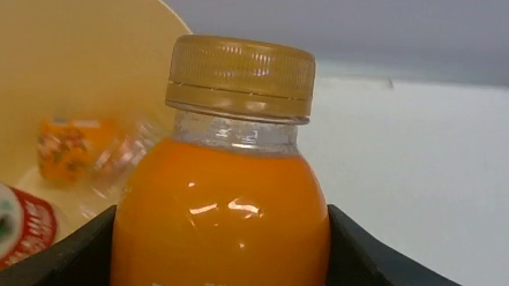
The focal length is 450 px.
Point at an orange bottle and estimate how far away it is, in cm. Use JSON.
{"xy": [217, 254], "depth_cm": 10.1}
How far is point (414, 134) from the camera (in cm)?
56.7
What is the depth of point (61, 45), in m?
0.36
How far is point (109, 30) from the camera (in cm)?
34.1
